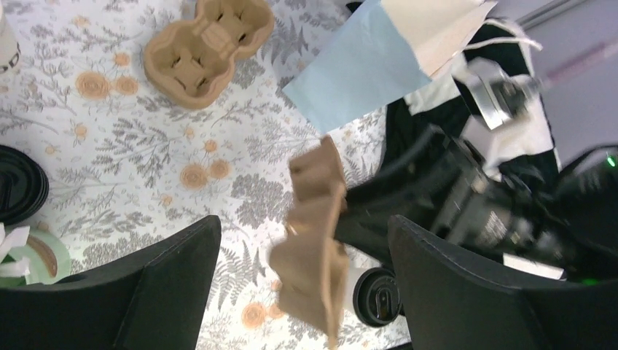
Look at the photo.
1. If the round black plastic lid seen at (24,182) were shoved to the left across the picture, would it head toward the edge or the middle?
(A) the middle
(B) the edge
(B)
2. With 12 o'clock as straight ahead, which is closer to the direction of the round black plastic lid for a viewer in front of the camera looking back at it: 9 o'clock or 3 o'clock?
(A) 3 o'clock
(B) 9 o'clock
(A)
